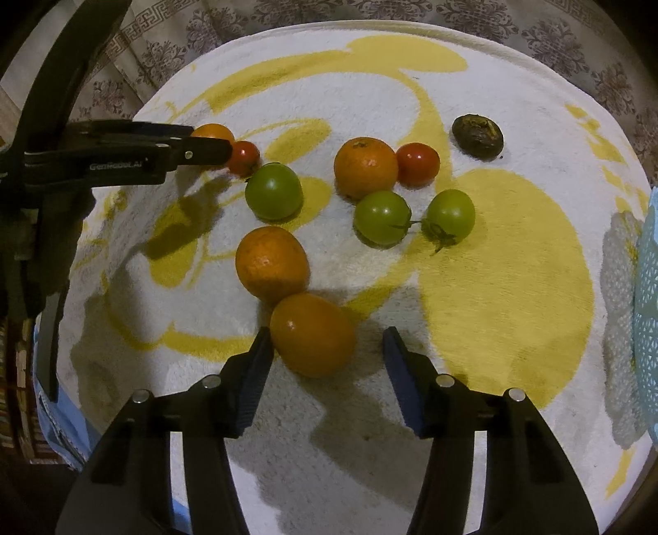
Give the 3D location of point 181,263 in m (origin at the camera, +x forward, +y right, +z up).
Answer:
(0.157, -0.102, 0.004)

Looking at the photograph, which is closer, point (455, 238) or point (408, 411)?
point (408, 411)

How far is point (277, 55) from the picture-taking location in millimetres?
232

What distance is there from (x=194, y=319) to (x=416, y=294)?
13.4 cm

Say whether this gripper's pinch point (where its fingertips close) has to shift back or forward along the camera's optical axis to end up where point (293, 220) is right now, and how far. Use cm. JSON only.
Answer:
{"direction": "forward", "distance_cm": 2.4}

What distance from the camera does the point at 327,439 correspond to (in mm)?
110

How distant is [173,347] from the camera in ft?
0.456

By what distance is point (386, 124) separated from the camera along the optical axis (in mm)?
168

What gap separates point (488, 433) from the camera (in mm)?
58

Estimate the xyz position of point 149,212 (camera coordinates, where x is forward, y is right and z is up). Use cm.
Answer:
(17.9, -15.7, 5.0)

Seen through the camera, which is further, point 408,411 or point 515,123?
point 515,123

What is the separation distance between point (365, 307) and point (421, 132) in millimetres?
137

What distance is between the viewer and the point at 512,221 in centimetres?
12.7

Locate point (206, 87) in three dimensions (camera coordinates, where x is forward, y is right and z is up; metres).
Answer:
(0.231, -0.152, 0.230)

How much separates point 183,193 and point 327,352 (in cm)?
17.1

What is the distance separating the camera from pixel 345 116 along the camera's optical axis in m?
0.177

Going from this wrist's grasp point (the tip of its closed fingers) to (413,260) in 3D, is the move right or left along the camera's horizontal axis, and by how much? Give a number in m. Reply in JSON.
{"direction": "right", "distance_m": 0.046}

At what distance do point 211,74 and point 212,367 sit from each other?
36.3 centimetres

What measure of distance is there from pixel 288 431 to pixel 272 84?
0.297 metres

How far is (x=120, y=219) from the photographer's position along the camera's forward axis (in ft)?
0.614

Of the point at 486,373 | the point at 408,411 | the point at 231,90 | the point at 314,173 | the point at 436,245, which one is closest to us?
the point at 408,411

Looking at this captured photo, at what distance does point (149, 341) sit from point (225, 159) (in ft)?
0.458

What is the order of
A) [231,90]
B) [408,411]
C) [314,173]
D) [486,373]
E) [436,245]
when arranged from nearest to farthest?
1. [408,411]
2. [486,373]
3. [436,245]
4. [314,173]
5. [231,90]

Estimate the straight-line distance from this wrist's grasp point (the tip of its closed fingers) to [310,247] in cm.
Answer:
5.3

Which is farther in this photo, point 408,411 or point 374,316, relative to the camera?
point 374,316

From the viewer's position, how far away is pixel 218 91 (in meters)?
0.217

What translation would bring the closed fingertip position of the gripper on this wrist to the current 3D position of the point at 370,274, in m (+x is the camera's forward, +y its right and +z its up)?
(0.005, 0.022, 0.034)
